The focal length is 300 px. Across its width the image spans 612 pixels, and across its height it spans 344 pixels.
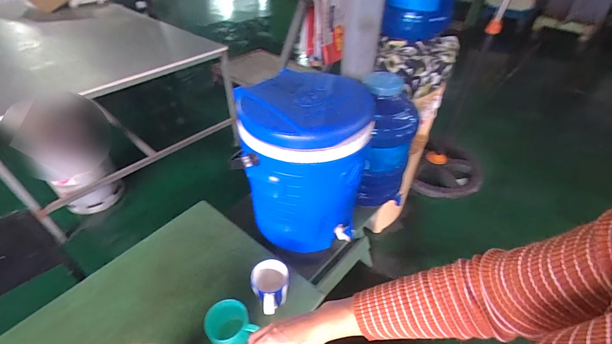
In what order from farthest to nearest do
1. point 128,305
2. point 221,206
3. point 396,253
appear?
point 221,206 > point 396,253 > point 128,305

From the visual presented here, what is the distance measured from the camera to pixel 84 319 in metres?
0.69

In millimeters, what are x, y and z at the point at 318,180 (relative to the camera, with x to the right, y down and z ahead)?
(27, 19, 659)

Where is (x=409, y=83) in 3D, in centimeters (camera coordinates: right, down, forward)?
(38.0, -32.6, 109.4)

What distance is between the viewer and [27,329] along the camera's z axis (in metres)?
0.67

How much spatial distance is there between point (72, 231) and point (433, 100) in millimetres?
2132

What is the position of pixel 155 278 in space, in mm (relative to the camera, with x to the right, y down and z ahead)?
(-381, 269, 752)

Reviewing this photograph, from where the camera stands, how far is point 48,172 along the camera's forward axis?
1.83 metres

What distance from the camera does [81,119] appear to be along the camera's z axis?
1641mm

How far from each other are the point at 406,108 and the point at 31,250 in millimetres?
1098

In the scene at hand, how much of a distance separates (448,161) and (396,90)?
1509mm

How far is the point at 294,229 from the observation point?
2.554 ft

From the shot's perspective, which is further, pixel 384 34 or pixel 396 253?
pixel 396 253

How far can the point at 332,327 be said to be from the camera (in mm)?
393

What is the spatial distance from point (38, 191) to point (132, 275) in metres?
1.60

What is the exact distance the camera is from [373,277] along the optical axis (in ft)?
4.85

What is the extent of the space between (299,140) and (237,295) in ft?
1.37

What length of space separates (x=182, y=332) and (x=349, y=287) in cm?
91.7

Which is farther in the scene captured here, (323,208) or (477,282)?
(323,208)

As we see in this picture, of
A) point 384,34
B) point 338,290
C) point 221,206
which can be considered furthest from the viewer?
point 221,206

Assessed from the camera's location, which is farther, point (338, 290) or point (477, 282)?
point (338, 290)

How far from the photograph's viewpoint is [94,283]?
74.5 centimetres

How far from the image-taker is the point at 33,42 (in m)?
2.10
